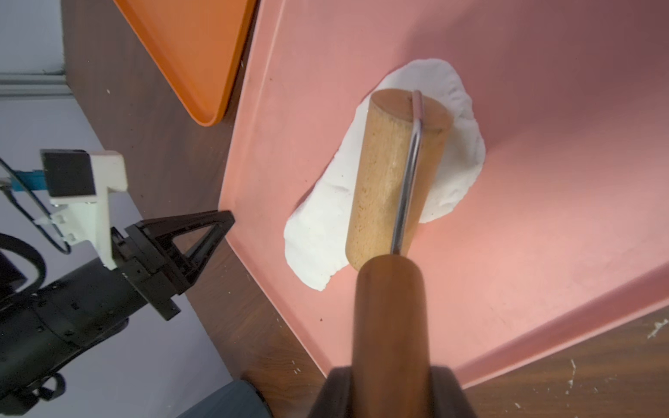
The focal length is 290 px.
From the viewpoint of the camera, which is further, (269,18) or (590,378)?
(269,18)

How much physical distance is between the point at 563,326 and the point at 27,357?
391 millimetres

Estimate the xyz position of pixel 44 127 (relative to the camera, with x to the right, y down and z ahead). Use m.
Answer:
(-0.574, -0.151, 0.667)

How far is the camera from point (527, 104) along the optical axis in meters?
0.13

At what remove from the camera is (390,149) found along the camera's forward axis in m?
0.12

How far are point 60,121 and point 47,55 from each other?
4.51 inches

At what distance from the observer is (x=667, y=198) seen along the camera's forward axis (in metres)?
0.11

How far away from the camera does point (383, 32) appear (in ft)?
0.55

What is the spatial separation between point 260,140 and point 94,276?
182 millimetres

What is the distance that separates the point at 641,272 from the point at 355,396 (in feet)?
0.50

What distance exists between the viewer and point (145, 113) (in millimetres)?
449

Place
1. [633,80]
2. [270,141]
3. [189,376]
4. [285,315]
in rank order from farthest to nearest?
[189,376] → [285,315] → [270,141] → [633,80]

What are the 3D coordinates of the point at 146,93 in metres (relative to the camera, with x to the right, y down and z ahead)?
(-0.245, -0.143, 0.426)

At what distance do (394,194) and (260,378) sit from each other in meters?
0.47

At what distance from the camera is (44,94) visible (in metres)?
0.68

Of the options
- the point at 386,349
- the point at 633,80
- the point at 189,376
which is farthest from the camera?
the point at 189,376

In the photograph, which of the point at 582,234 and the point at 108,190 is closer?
the point at 582,234

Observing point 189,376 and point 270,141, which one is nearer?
point 270,141

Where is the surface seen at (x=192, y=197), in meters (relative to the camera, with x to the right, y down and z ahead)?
(-0.192, -0.014, 0.430)

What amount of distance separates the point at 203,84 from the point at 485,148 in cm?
28.0

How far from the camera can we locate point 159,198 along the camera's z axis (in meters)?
0.52

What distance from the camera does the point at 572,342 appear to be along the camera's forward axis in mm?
147

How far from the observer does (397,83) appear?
164mm
